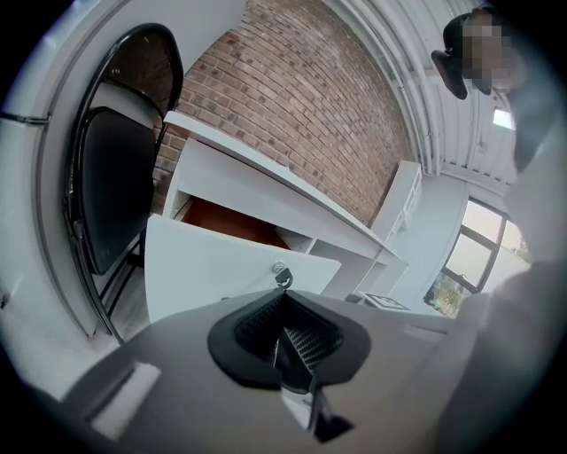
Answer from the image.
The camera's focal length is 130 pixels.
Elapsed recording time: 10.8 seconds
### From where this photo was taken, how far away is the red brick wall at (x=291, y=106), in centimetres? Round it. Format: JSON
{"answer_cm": 66}

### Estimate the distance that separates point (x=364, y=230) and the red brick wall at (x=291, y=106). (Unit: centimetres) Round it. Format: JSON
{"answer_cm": 83}

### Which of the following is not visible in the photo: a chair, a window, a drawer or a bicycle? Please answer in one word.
Bicycle

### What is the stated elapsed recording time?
10.8 seconds

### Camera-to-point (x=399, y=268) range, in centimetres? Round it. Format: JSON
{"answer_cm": 118}

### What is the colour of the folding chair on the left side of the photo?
Black

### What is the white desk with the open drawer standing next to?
The white desk is standing next to a brick wall.

